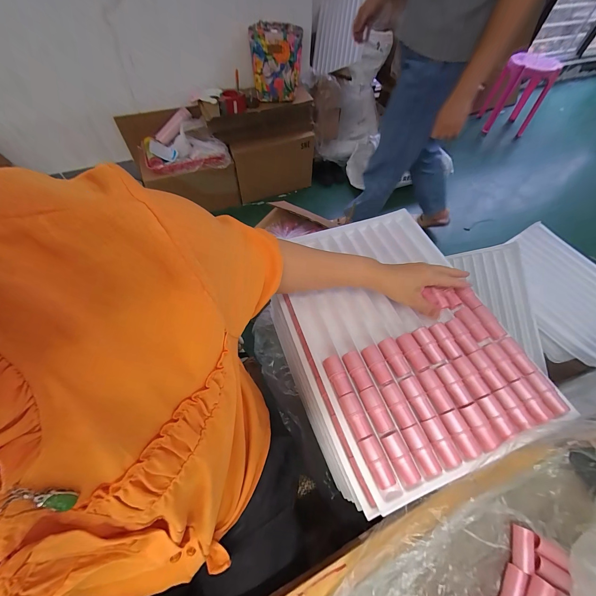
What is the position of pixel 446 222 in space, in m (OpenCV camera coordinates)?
(0.858, -0.439, 1.566)

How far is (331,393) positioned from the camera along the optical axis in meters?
0.391

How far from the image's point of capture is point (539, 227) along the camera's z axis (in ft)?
3.458

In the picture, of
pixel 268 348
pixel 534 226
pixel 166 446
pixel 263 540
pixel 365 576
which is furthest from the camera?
pixel 534 226

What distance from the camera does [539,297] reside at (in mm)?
937

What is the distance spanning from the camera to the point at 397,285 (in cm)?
43.3

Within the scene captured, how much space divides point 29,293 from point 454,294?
0.516 meters

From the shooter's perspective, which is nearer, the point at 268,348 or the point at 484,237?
the point at 268,348

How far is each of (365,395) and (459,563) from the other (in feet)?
0.754

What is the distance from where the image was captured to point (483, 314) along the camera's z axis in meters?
0.450

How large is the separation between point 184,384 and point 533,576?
0.462m

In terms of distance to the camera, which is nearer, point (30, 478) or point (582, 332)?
point (30, 478)

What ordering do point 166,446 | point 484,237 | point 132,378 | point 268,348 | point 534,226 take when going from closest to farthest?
point 132,378 → point 166,446 → point 268,348 → point 534,226 → point 484,237

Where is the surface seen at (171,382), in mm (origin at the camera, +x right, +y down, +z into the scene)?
(-85, 57, 183)

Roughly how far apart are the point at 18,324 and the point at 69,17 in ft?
5.549

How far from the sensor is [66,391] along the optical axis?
5.55 inches

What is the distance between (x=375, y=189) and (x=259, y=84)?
756 mm

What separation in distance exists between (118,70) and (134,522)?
1.719 m

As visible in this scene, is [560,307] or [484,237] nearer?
[560,307]

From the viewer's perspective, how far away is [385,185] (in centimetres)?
123.6

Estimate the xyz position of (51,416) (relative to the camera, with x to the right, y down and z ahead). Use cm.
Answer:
(-12.6, 6.0, 13.8)

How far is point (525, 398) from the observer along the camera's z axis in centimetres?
37.5

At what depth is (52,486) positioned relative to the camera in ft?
0.504
